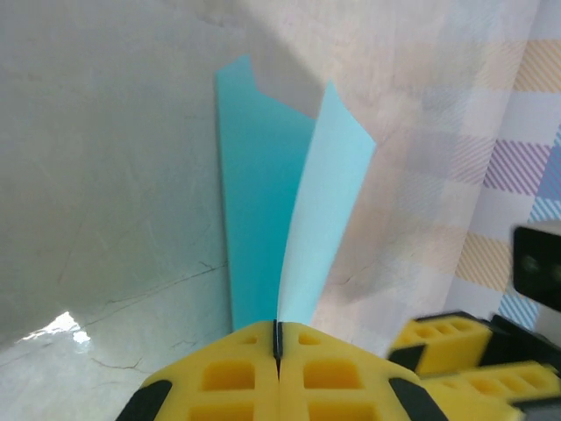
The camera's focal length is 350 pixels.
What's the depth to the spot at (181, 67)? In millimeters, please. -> 94 mm
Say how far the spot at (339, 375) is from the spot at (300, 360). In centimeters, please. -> 0.9 cm
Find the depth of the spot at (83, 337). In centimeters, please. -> 9.3 cm
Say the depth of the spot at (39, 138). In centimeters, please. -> 7.3 cm
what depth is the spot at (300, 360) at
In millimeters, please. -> 69 mm
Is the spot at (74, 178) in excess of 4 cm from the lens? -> yes
